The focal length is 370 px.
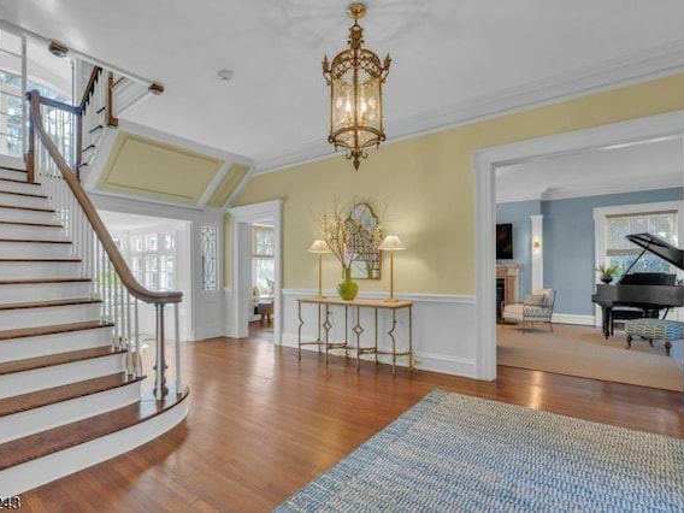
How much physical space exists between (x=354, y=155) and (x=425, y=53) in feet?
4.30

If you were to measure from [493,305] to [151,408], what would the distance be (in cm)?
331

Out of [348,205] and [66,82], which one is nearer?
[348,205]

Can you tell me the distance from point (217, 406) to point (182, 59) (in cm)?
301

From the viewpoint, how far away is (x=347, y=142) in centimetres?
254

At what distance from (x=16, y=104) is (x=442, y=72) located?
578cm

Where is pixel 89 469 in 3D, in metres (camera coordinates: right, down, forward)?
(-1.53, 1.29, 2.23)

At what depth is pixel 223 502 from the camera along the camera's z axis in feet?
6.30

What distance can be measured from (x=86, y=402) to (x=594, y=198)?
888 centimetres

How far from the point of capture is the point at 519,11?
2526mm

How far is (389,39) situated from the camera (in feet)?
9.30

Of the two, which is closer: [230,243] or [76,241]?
[76,241]

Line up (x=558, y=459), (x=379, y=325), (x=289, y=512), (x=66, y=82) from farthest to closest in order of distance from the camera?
(x=66, y=82) → (x=379, y=325) → (x=558, y=459) → (x=289, y=512)

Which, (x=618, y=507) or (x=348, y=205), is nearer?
(x=618, y=507)

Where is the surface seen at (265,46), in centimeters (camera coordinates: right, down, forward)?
(-61, -168, 295)

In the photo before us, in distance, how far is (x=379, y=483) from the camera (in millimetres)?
2061

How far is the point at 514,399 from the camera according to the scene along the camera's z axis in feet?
11.0

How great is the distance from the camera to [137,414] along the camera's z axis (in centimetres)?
260

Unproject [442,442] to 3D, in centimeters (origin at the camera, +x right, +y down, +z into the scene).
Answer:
(69, 127, 252)

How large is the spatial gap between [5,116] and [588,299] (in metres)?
10.4

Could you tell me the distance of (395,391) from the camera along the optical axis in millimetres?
3560

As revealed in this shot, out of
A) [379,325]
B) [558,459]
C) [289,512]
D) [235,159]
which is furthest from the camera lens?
[235,159]

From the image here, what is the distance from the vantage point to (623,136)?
3213 millimetres
